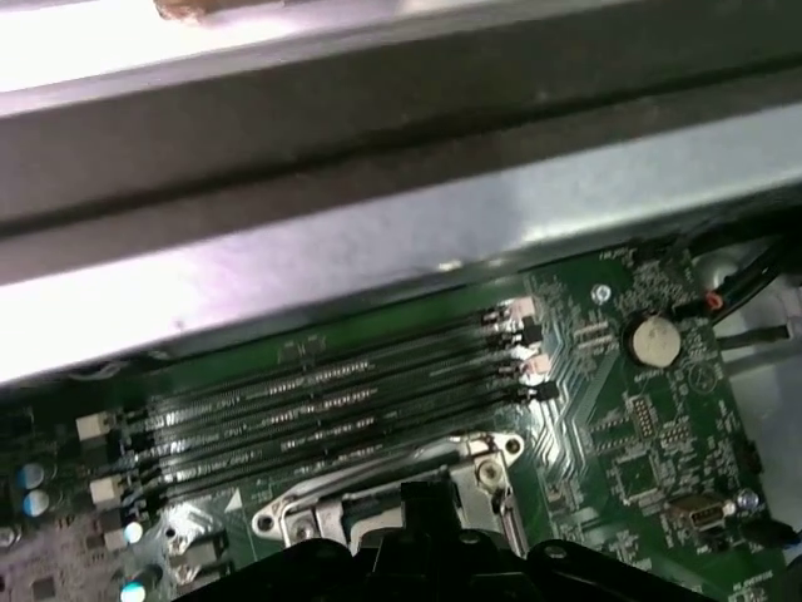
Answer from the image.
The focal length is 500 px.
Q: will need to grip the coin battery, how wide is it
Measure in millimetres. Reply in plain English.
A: The coin battery: about 22 mm.
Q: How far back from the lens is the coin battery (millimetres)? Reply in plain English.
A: I'd say 192 mm.
